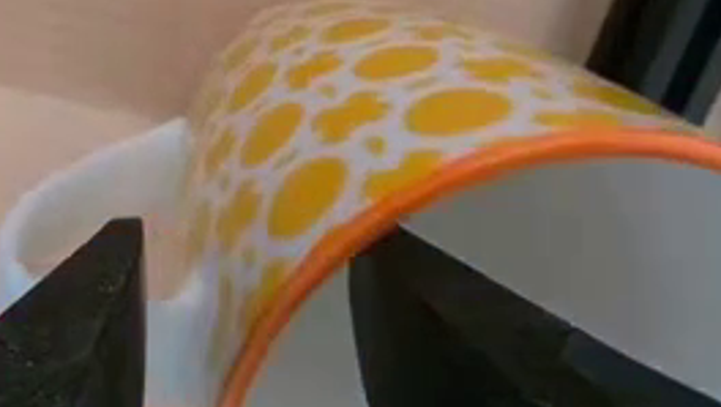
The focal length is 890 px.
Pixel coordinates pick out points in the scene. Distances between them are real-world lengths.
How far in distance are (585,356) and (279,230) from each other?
0.130 feet

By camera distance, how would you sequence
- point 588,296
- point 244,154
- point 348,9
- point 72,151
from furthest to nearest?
1. point 72,151
2. point 348,9
3. point 588,296
4. point 244,154

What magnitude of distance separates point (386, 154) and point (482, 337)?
0.031m

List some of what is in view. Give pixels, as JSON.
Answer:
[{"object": "white handle", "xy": [86, 217]}]

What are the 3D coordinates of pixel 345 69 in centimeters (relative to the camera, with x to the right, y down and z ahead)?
(-0.2, -1.9, 12.9)

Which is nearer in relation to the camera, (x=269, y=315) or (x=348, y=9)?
(x=269, y=315)

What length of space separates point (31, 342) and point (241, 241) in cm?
4.3

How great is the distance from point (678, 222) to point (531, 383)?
0.241 ft

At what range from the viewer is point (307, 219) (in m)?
0.101

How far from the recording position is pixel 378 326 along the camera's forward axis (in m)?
0.098

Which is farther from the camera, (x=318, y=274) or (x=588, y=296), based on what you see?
(x=588, y=296)

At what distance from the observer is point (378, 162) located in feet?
0.339

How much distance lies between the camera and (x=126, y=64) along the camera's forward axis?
18.8cm

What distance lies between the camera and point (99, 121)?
7.55 inches

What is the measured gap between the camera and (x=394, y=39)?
0.136 m

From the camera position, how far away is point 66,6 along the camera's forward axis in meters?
0.178

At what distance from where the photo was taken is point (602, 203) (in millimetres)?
143

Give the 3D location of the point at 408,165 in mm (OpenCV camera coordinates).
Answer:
(5, -4, 101)
